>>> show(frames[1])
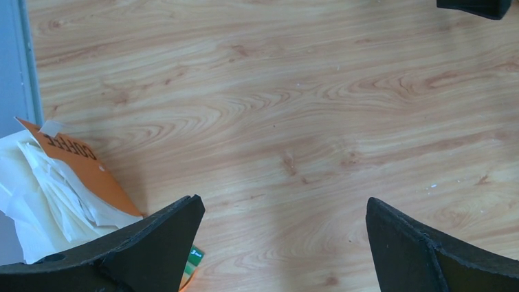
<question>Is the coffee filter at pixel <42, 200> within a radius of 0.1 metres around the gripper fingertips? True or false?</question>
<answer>false</answer>
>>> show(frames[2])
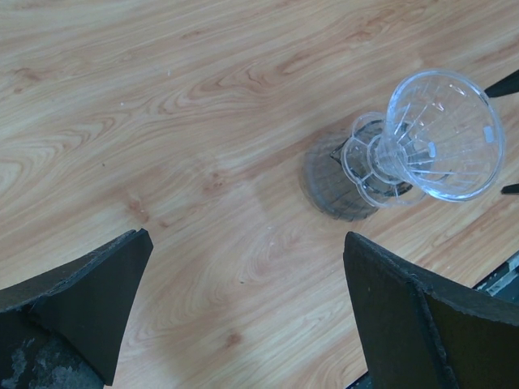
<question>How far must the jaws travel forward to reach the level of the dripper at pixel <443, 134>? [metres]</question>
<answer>~0.157 metres</answer>
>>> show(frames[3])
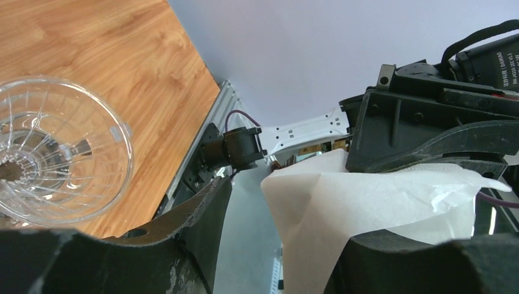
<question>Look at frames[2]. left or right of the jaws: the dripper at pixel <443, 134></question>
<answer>right</answer>
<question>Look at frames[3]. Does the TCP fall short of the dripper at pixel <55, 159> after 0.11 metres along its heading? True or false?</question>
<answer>false</answer>
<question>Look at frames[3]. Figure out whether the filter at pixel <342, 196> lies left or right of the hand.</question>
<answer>right</answer>
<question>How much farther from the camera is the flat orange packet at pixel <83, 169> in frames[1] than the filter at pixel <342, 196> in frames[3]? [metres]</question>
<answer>0.240 metres</answer>
